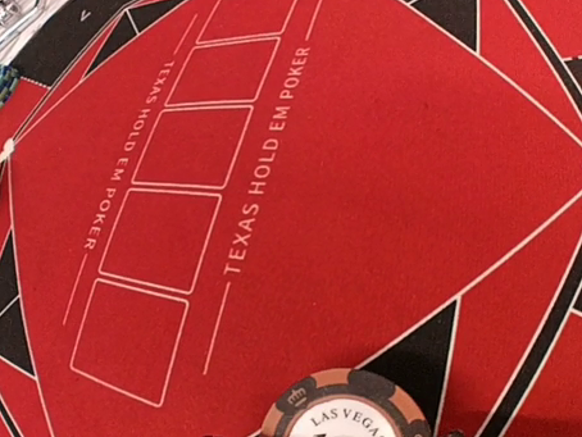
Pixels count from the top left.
Question: Judging by depth only, is pixel x=291, y=371 nearer to the viewer than pixel x=526, y=367?
Answer: No.

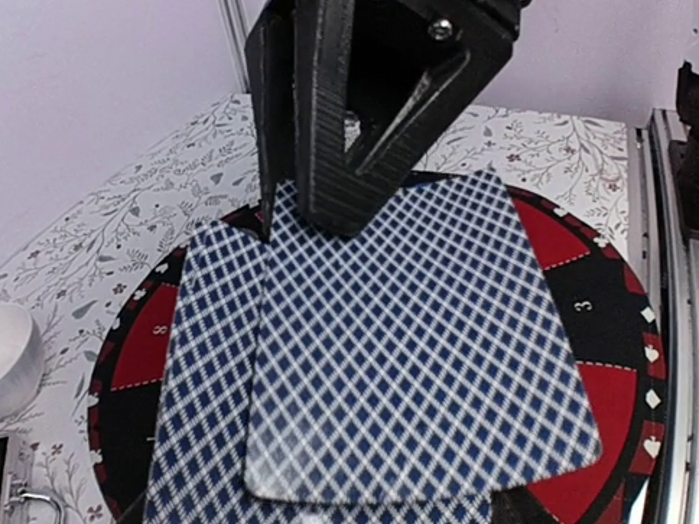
Question: Judging by depth only, is pixel x=143, y=365 nearer to the viewer than pixel x=523, y=337?
Answer: No.

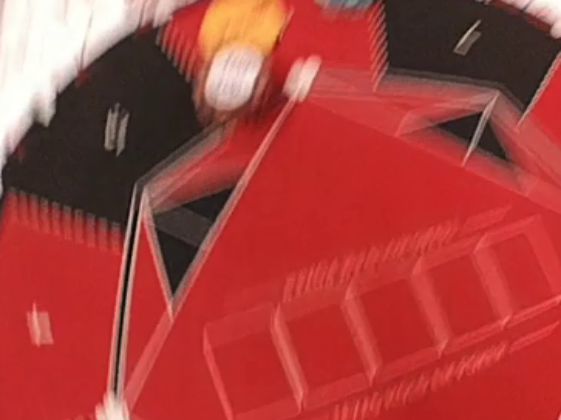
Question: Judging by depth only, is pixel x=311, y=94 nearer to the viewer than pixel x=374, y=329?
Answer: No.

